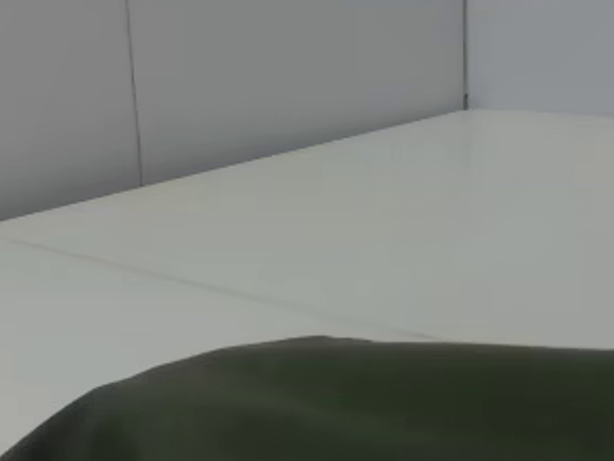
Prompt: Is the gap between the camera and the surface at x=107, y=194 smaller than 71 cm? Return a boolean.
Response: False

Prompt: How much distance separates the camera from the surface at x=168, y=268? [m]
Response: 0.800 m.

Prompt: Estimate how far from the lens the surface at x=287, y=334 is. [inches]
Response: 25.5 in.

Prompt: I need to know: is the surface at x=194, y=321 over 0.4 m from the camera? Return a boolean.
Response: True

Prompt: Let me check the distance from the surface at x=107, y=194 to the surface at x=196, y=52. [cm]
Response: 15.0 cm.

